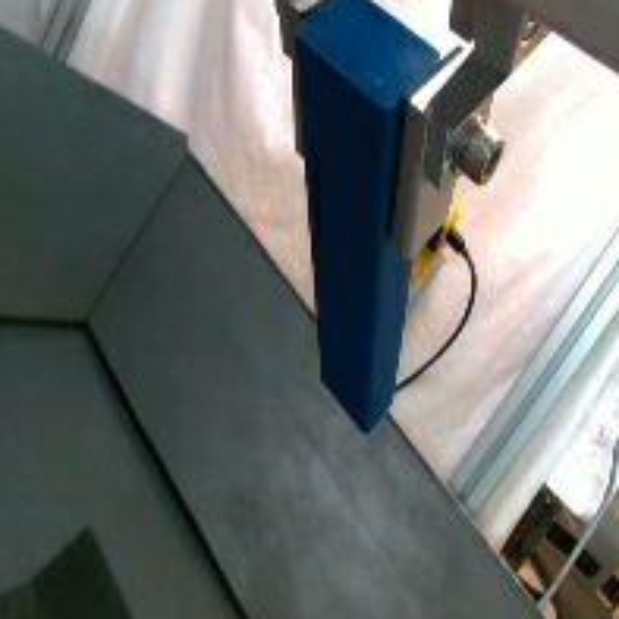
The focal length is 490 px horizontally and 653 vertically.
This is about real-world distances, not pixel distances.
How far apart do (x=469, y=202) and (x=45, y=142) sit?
1.566 ft

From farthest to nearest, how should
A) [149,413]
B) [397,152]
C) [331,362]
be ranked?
[149,413], [331,362], [397,152]

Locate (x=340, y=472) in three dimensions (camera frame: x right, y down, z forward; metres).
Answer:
(0.032, 0.121, 0.494)

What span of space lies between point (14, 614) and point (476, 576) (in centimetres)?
37.0

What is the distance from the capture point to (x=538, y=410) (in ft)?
1.686

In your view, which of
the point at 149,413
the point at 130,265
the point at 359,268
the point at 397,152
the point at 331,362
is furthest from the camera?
the point at 130,265

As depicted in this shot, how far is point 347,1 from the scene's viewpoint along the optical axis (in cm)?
12.7

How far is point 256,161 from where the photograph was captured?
711 millimetres

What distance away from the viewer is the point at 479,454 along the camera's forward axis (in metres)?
0.538

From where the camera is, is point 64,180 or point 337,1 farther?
point 64,180

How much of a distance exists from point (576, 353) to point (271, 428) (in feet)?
1.059

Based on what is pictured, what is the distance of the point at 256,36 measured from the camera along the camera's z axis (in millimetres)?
734

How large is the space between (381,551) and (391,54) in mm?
412

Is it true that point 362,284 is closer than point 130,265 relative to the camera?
Yes

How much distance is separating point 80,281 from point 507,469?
0.484 m

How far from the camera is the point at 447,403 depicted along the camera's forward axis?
1.935 feet

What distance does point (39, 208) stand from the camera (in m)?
0.498

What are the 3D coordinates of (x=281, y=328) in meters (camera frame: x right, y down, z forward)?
(-0.031, 0.016, 0.562)

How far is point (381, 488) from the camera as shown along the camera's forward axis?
1.609 ft

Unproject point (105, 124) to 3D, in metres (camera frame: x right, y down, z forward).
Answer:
(-0.232, -0.159, 0.563)

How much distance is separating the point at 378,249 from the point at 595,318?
1.499 ft

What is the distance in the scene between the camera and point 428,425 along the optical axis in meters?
0.598

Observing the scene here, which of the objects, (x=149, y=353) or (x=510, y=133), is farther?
(x=510, y=133)
